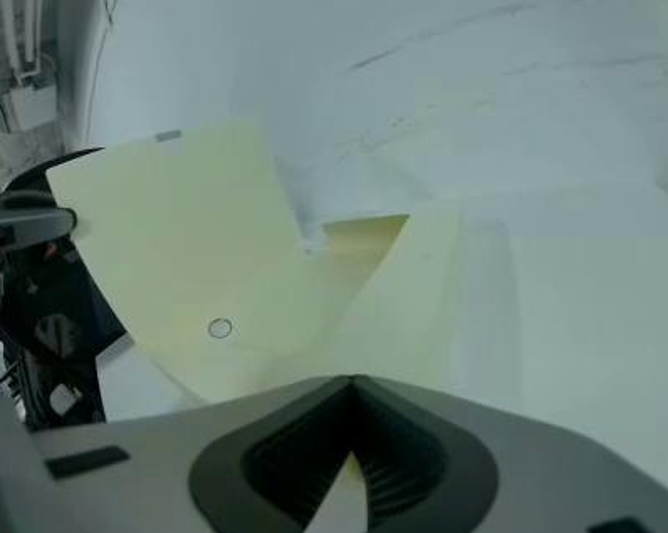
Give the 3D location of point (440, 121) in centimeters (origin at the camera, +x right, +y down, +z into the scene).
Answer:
(19.0, -26.6, 39.9)

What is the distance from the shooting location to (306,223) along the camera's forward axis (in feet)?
2.310

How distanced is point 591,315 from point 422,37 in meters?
0.484

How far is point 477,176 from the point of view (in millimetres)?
413

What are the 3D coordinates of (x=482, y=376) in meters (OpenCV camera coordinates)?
(0.103, 0.079, 0.154)

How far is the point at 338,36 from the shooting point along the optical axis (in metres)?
0.404

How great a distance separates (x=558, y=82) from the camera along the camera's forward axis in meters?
0.252

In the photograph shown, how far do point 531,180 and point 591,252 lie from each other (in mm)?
232

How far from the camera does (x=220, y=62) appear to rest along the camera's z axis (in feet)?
1.946

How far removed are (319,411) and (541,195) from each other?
45.9 centimetres

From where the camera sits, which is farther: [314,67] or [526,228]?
[314,67]

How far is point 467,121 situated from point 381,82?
0.181 meters

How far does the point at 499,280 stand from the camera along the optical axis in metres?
0.223

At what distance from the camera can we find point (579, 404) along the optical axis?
10.1 cm

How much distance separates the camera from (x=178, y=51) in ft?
2.154

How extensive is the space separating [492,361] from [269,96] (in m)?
0.712

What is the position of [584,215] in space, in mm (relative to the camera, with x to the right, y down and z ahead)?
(331, -67, 242)

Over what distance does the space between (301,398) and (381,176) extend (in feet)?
1.690

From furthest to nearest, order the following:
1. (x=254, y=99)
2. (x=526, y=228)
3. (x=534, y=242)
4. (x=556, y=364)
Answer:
(x=254, y=99) > (x=526, y=228) > (x=534, y=242) > (x=556, y=364)

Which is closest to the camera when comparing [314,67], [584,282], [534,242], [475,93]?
[584,282]

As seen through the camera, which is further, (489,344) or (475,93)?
(475,93)

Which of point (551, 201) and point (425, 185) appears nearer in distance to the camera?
point (551, 201)

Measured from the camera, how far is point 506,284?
216 millimetres
